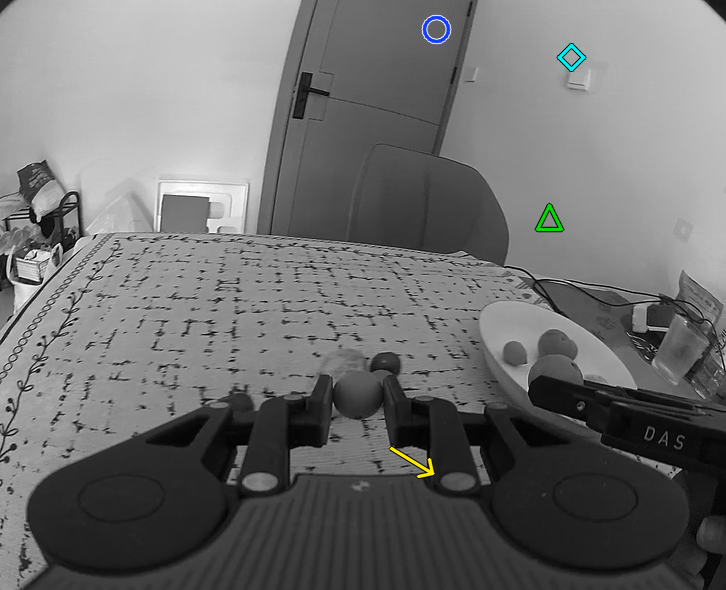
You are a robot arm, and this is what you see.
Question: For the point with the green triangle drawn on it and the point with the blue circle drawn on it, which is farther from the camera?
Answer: point with the blue circle drawn on it

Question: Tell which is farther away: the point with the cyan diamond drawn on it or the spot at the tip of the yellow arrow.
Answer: point with the cyan diamond drawn on it

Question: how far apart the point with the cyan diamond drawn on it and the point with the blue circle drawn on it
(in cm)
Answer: 82

